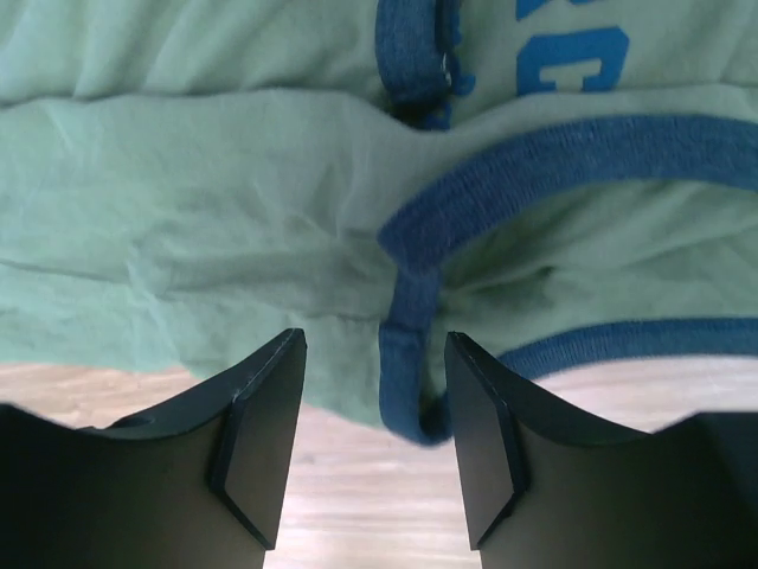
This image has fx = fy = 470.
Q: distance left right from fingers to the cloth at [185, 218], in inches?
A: left by 2.8
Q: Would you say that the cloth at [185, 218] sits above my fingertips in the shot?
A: yes
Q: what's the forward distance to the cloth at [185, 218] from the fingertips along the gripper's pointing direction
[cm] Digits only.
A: 5.0
